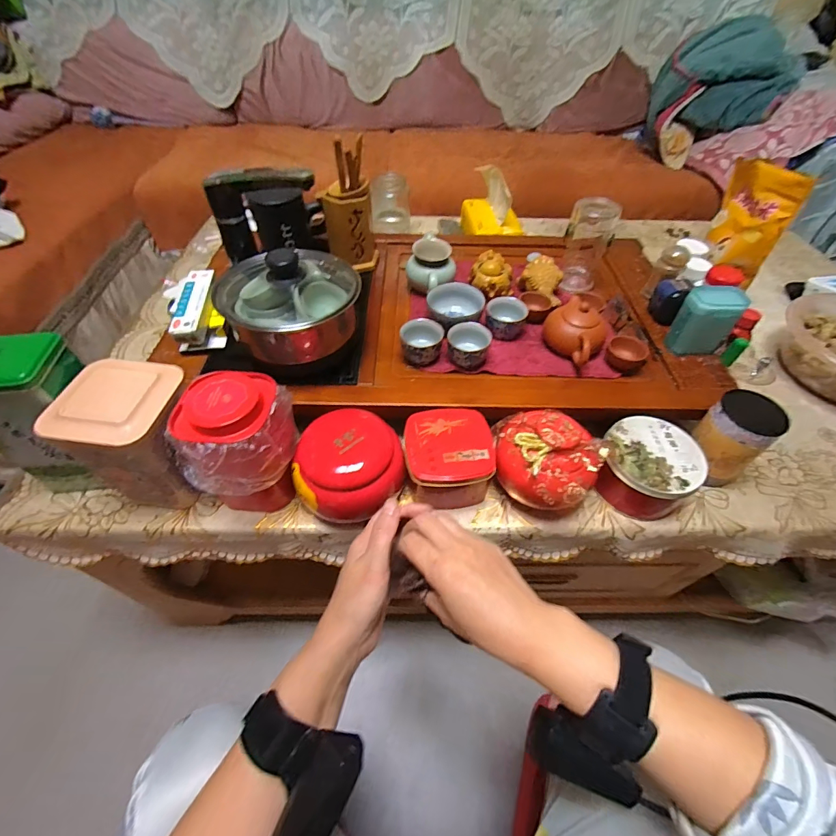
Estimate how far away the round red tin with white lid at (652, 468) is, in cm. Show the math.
Endpoints: (599, 472), (708, 472)
Physical size ≈ 12.9 cm
Apparent size = 708 - 599 = 109 px
Focal length ≈ 400 px
Distance from the camera = focal length × physical size / apparent size = 400 × 12.9 / 109 = 47.3 cm
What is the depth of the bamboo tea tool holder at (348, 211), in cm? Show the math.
Endpoints: (336, 137), (356, 270)
Physical size ≈ 20.6 cm
Apparent size = √((356 - 336)² + (270 - 137)²) = 134 px
Distance from the camera = focal length × physical size / apparent size = 400 × 20.6 / 134 = 61.5 cm
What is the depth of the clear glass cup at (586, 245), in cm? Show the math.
Endpoints: (601, 197), (571, 294)
Physical size ≈ 16.1 cm
Apparent size = √((601 - 571)² + (294 - 197)²) = 102 px
Distance from the camera = focal length × physical size / apparent size = 400 × 16.1 / 102 = 63.1 cm
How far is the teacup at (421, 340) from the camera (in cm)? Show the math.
Endpoints: (420, 318), (420, 368)
Physical size ≈ 6.7 cm
Apparent size = 368 - 318 = 50 px
Distance from the camera = focal length × physical size / apparent size = 400 × 6.7 / 50 = 53.6 cm
